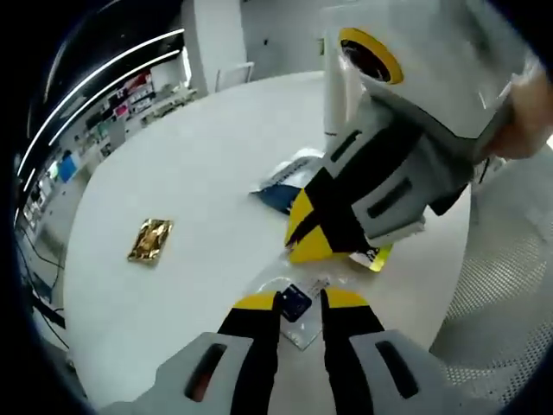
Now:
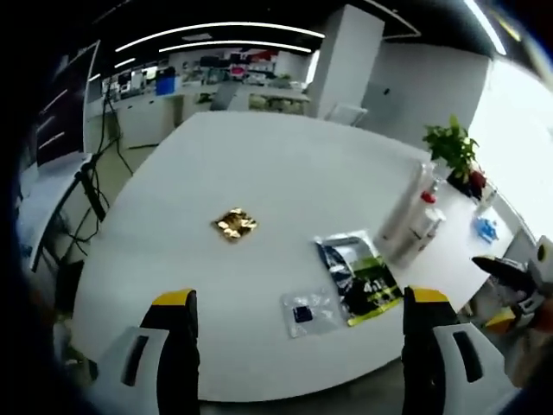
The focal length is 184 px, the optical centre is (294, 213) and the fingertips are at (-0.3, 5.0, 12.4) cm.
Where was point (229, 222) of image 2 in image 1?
[143, 242]
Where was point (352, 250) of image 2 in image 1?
[305, 172]
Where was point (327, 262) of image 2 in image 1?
[281, 203]
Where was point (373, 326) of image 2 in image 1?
[407, 247]
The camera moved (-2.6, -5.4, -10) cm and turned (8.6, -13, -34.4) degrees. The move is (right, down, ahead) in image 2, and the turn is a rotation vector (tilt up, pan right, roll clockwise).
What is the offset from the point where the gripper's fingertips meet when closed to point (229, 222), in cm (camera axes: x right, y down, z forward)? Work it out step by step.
Match in image 1: (143, 242)
Lens distortion: too large to triangulate
Estimated depth: about 30.4 cm
Right of the camera: about -11.3 cm
Down from the camera: about 1.7 cm
From the fingertips = (right, down, depth) - fingertips = (-11.3, 1.7, 30.4) - (-0.3, 5.0, 12.4) = (-11.0, -3.3, 18.0) cm
Between the fingers? no
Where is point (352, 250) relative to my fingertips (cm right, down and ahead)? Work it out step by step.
Match in image 1: (305, 172)
Lens distortion: too large to triangulate
Estimated depth: about 30.6 cm
Right of the camera: about 10.0 cm
Down from the camera: about 6.5 cm
From the fingertips = (right, down, depth) - fingertips = (10.0, 6.5, 30.6) - (-0.3, 5.0, 12.4) = (10.3, 1.5, 18.2) cm
Between the fingers? no
